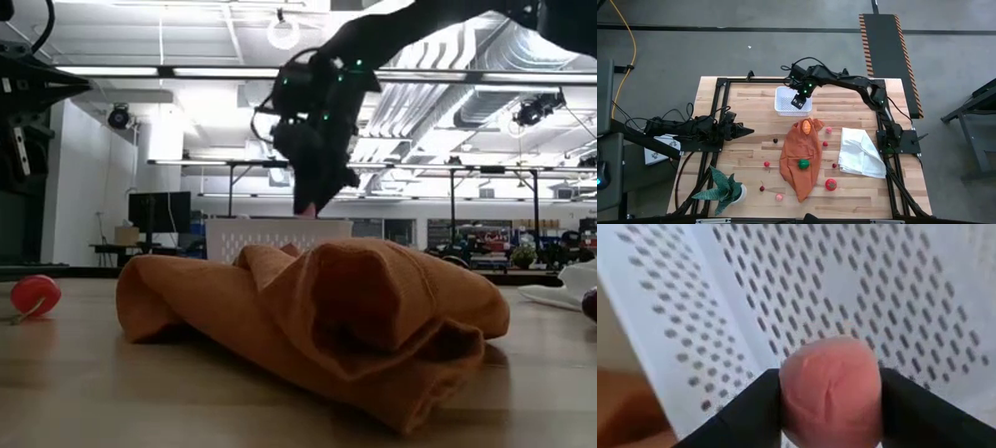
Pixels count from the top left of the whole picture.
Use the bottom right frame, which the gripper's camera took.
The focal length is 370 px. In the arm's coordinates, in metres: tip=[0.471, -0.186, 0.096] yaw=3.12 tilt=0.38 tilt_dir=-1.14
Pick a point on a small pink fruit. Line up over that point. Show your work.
Small pink fruit: pixel (832, 396)
Going straight down, the gripper lands at: (834, 384)
Gap right in the picture: about 0.002 m
Gap up in the picture: about 0.002 m
Picture right, in the arm's axes = (cos(yaw), sin(yaw)) = (cos(3.12), sin(3.12)) = (-1.000, 0.022)
Picture up, in the arm's axes = (-sin(yaw), cos(yaw)) = (-0.022, -1.000)
Move = gap right * picture right + gap up * picture up = 0.002 * (-1.000, 0.022) + 0.002 * (-0.022, -1.000) = (-0.002, -0.002) m
New position = tip + move = (0.471, -0.186) + (-0.002, -0.002) = (0.469, -0.188) m
Distance to move = sqrt((-0.002)^2 + (-0.002)^2) = 0.003 m
Already lined up (within 0.02 m)? 0.003 < 0.02, so yes
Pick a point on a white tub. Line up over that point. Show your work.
White tub: pixel (973, 241)
Going straight down, the gripper lands at: (834, 384)
Gap right in the picture: about 0.062 m
Gap up in the picture: about 0.057 m
Picture right, in the arm's axes = (cos(yaw), sin(yaw)) = (cos(3.12), sin(3.12)) = (-1.000, 0.022)
Picture up, in the arm's axes = (-sin(yaw), cos(yaw)) = (-0.022, -1.000)
Move = gap right * picture right + gap up * picture up = 0.062 * (-1.000, 0.022) + 0.057 * (-0.022, -1.000) = (-0.063, -0.056) m
New position = tip + move = (0.471, -0.186) + (-0.063, -0.056) = (0.408, -0.242) m
Distance to move = sqrt((-0.063)^2 + (-0.056)^2) = 0.084 m
Already lined up (within 0.02 m)? 0.084 >= 0.02, so no
